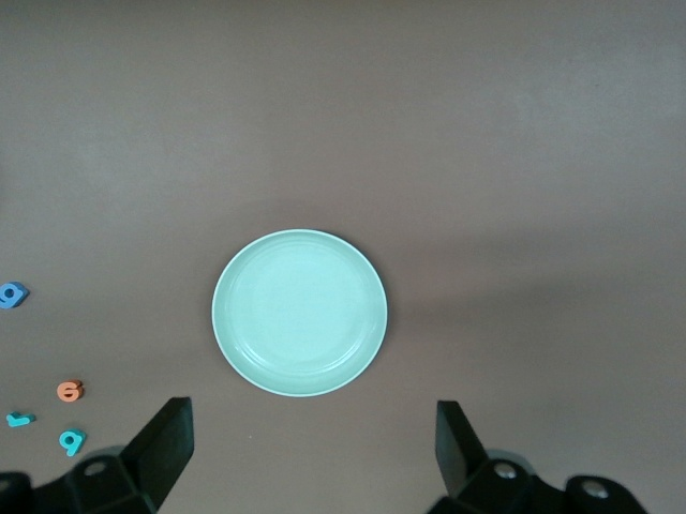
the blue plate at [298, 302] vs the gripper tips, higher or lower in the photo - higher
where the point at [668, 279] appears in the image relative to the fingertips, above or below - above
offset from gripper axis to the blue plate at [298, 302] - left: 4.2 centimetres, then down: 3.0 centimetres
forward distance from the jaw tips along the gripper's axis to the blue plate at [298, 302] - 32.8 centimetres
